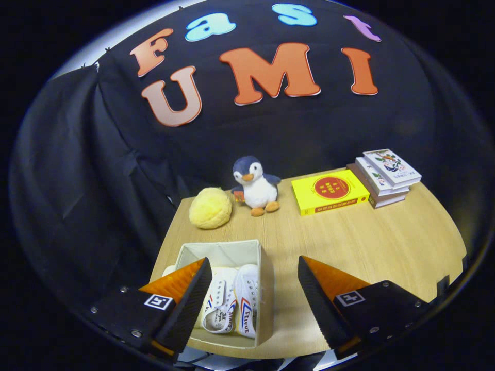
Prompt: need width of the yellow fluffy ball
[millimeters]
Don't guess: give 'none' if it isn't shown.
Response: 152 mm.

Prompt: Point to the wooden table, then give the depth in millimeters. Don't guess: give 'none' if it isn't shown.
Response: x=360, y=242, 394 mm

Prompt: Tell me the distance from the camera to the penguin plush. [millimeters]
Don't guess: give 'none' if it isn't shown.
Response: 566 mm.

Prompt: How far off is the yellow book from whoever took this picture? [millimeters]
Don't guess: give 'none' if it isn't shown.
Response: 548 mm.

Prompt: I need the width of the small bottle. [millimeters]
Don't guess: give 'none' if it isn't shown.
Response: none

